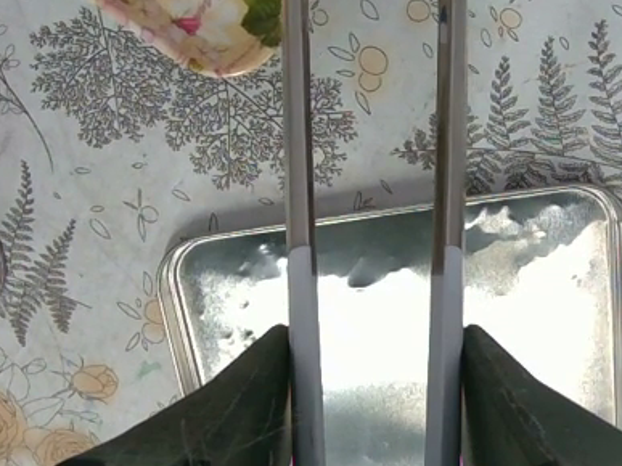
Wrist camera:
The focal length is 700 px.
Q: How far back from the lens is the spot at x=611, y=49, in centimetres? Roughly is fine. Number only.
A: 25
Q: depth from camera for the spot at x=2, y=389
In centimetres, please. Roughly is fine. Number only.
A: 31
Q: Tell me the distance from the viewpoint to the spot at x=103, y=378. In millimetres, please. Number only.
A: 303
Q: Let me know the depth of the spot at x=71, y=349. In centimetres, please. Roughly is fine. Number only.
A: 30
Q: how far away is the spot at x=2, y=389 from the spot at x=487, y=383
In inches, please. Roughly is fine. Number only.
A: 10
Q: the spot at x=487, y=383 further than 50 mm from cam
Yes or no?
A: yes
